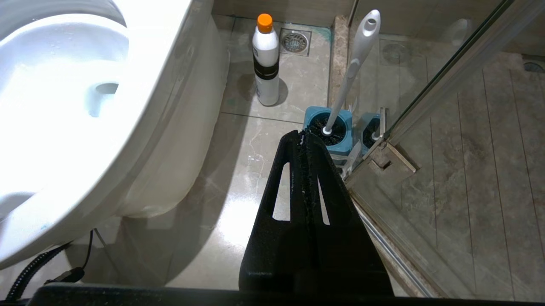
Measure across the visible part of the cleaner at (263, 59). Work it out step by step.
Real span ≈ 6.0 cm
Opposite edges: (253, 60), (278, 59)
Span in the image = √((278 - 253)² + (60 - 59)²) = 25 px
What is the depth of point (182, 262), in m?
0.665
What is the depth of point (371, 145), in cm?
44.9
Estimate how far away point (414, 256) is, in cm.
57.9
